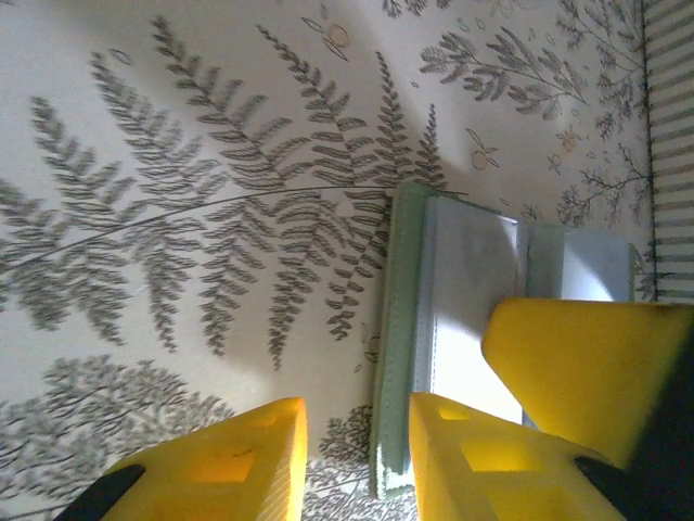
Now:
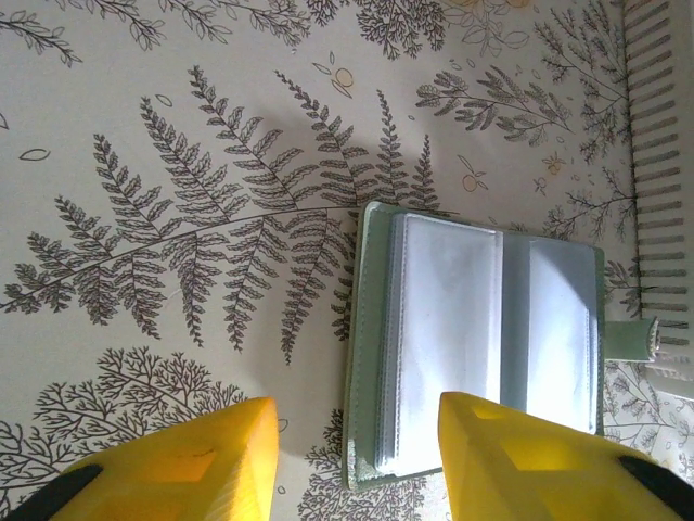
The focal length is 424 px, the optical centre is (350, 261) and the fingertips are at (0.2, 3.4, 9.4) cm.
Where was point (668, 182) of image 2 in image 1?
[689, 160]
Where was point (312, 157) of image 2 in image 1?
[303, 129]
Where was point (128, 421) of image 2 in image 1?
[85, 445]
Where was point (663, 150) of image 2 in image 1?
[684, 124]
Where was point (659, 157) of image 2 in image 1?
[679, 133]
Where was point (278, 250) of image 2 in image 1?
[263, 237]
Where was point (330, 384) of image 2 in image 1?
[325, 392]
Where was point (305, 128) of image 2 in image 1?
[293, 94]
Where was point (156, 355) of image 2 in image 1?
[119, 364]
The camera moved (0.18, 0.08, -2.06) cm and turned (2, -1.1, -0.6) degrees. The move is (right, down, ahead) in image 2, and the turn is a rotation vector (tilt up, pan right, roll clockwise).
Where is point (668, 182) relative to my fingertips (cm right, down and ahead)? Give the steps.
Match in image 1: (689, 160)
Lens distortion: small
Without the rotation = (689, 160) rotated by (-2, 1.1, 0.6) degrees = (701, 178)
Shift in x = 701 − 668 = 33 px
Pixels from centre = 701 − 350 = 351 px
Depth = (focal length × move right − pixels from centre × move ahead) ÷ shift = (424 × 0.18 − 351 × (-2.06)) ÷ 33 = (76.32 − (-723.06)) ÷ 33 = 799.38 ÷ 33 = 24.2 cm
Right of the camera ≈ 18.4 cm
Down from the camera ≈ -4.5 cm
Offset = (right, down, depth) − fingertips = (18.4, -4.5, 24.2) − (0.2, 3.4, 9.4) = (18.2, -7.9, 14.8) cm
Is that point where the fingertips would close? no
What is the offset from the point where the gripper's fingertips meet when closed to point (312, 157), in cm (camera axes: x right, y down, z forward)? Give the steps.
Match in image 1: (303, 129)
Lens distortion: small, but the shift is too small to rely on once the turn is undone
Depth ≈ 15.6 cm
Right of the camera = (x − centre x) × depth ÷ focal length = (312 − 350) × 15.6 ÷ 424 = -1.4 cm
Down from the camera = (y − centre y) × depth ÷ focal length = (157 − 261) × 15.6 ÷ 424 = -3.8 cm
Offset = (right, down, depth) − fingertips = (-1.4, -3.8, 15.6) − (0.2, 3.4, 9.4) = (-1.6, -7.2, 6.2) cm
Is that point where the fingertips would close? no
